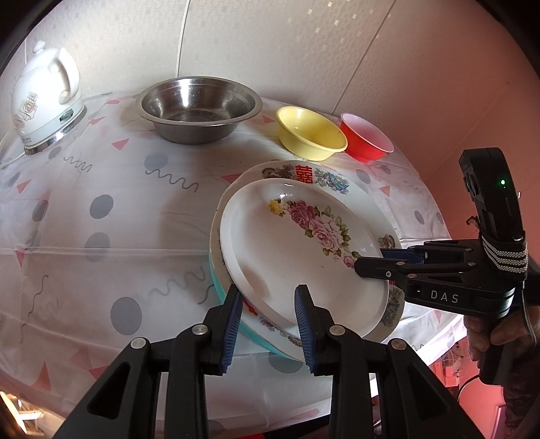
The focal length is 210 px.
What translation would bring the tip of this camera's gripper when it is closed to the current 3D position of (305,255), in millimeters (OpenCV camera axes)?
(32, -18, 48)

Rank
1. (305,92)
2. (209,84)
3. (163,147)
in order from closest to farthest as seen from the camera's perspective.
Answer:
(163,147) < (209,84) < (305,92)

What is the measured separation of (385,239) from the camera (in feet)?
0.681

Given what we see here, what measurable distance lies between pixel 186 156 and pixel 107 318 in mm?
197

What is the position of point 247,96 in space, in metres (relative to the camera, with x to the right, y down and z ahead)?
(-0.032, -0.210, 0.259)

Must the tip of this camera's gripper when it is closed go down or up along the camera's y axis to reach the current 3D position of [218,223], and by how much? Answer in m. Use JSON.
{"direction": "up", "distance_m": 0.044}

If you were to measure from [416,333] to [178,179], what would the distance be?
1.132 feet

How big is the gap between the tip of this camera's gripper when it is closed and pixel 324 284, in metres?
0.061

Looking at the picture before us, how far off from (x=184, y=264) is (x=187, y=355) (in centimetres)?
11.4

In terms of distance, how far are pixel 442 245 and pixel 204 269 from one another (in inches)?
8.87

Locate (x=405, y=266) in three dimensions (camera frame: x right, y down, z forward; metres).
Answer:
(0.103, 0.023, 0.132)

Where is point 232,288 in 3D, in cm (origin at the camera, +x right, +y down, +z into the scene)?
(-2.1, 3.0, 11.3)

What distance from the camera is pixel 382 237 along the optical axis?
0.683 ft

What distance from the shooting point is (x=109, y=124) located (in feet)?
0.712

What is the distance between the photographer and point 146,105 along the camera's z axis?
0.660 feet

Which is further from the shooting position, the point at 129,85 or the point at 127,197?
the point at 129,85

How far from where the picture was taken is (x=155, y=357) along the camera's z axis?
2.47 inches

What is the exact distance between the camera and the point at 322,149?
24.6cm

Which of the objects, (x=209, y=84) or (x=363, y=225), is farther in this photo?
(x=209, y=84)

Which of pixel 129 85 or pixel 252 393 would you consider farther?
pixel 129 85

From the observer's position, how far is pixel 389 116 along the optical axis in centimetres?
47.5

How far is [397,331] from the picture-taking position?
19.0 centimetres

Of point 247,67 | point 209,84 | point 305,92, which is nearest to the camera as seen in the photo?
point 209,84

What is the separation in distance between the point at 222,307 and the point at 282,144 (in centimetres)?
26.2

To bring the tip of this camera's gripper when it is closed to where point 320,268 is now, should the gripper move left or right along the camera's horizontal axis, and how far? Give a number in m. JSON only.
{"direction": "right", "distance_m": 0.046}

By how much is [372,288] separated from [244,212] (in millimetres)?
128

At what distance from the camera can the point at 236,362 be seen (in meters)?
0.137
